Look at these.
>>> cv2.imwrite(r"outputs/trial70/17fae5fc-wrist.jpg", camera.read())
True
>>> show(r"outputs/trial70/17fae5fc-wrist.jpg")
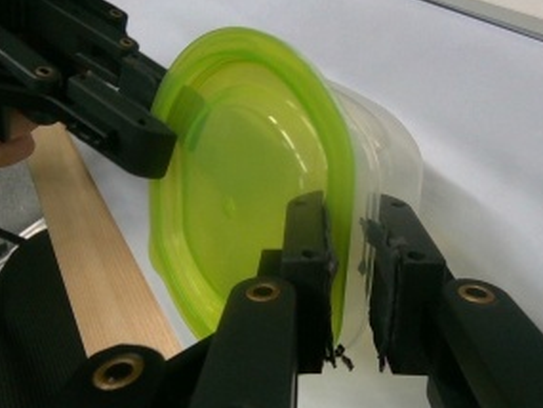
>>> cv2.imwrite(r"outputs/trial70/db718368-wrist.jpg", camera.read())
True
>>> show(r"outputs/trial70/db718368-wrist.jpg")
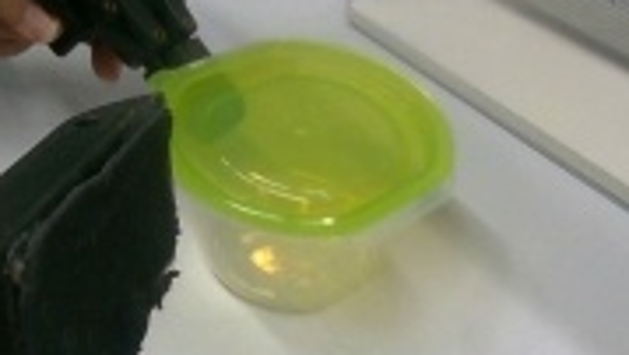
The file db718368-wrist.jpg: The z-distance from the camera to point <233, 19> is 47 cm.
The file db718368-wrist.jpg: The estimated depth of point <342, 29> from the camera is 46 cm.
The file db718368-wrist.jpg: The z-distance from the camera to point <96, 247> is 8 cm.
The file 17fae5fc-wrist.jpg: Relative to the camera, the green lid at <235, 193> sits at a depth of 14 cm.
